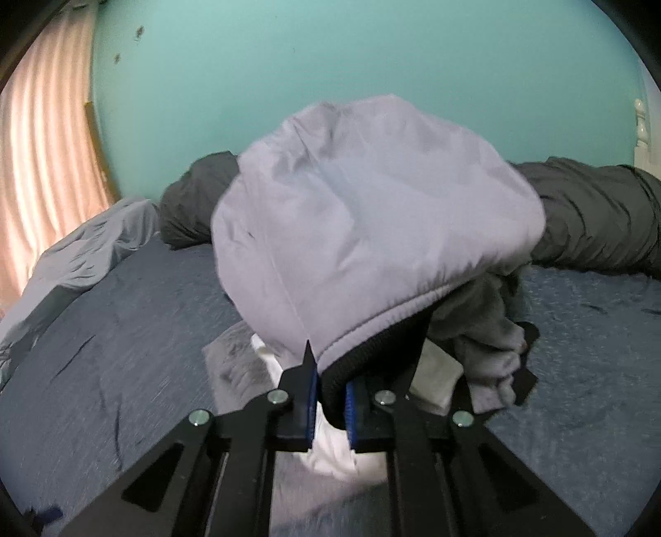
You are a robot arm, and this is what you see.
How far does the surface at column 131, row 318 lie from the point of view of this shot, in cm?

It's 47.3 cm away.

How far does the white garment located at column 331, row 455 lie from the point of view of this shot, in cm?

It's 20.1 cm away.

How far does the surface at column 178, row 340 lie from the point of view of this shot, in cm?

It's 40.3 cm away.

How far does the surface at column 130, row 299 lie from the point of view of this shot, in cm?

It's 54.0 cm away.

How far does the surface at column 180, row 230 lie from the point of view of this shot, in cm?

It's 67.0 cm away.

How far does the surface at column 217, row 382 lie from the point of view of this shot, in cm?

It's 30.1 cm away.

